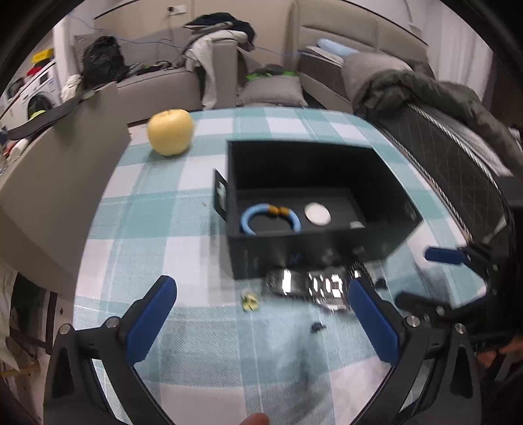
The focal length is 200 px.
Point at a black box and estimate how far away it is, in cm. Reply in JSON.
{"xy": [347, 179], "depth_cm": 24.7}
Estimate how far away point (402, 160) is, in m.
0.346
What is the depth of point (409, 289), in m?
0.174
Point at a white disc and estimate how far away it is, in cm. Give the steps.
Pixel: (316, 213)
Endpoints: (307, 204), (327, 223)
Apparent size = √((327 − 307)² + (223 − 204)²) = 28 px
Real size ≈ 3.3 cm
Depth = focal length × real size / apparent size = 200 × 3.3 / 28 = 23.6 cm
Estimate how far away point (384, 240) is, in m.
0.155
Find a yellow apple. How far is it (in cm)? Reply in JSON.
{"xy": [169, 128], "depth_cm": 24.1}
